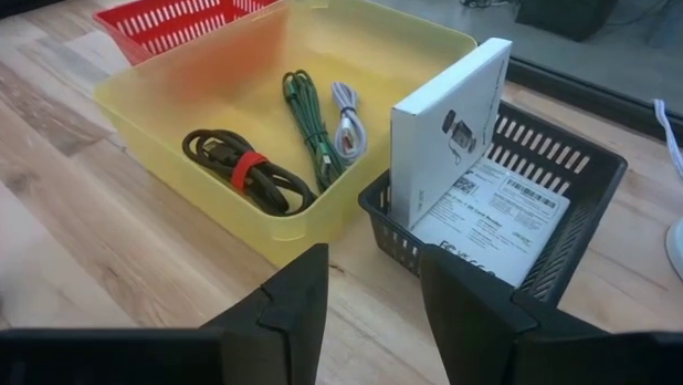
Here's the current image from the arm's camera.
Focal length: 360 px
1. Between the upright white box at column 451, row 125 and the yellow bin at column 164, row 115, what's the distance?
In the real scene, the upright white box at column 451, row 125 and the yellow bin at column 164, row 115 are separated by 22.9 cm, point to point.
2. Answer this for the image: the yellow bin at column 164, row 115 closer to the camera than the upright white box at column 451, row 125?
Nope
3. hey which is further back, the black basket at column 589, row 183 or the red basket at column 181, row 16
Given the black basket at column 589, row 183 and the red basket at column 181, row 16, the farther one from the lens is the red basket.
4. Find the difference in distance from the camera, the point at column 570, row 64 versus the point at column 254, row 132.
The additional distance from the camera to the point at column 570, row 64, beyond the point at column 254, row 132, is 181.2 cm.
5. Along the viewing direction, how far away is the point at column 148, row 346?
Looking through the camera, the point at column 148, row 346 is about 3.5 cm away.
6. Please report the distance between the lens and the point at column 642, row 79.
The z-distance from the camera to the point at column 642, row 79 is 206.8 cm.
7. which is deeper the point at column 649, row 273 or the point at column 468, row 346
For the point at column 649, row 273 versus the point at column 468, row 346, the deeper object is the point at column 649, row 273.
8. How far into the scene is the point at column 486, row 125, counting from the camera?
The point at column 486, row 125 lies at roughly 26.4 cm from the camera.
